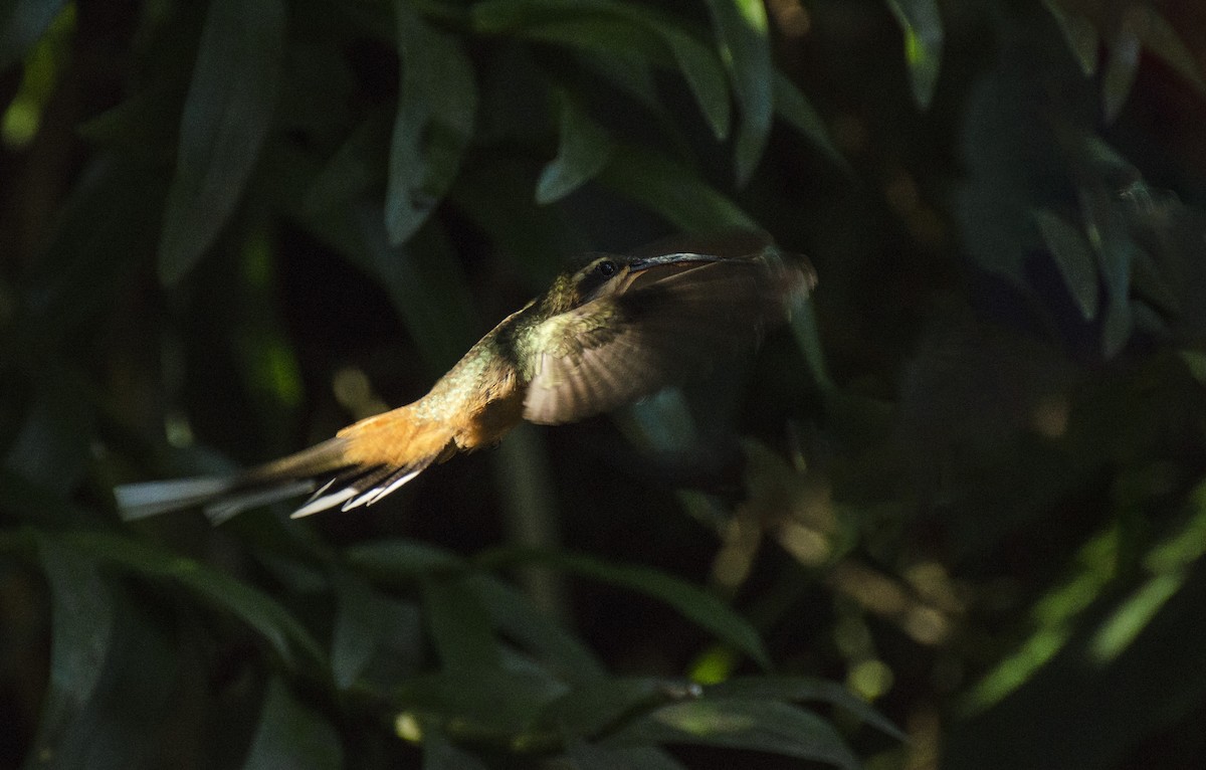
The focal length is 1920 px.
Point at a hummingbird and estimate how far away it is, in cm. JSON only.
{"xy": [530, 373], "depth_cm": 38.9}
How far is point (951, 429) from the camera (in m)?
0.58
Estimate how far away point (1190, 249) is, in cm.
55.0
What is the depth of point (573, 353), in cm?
38.4
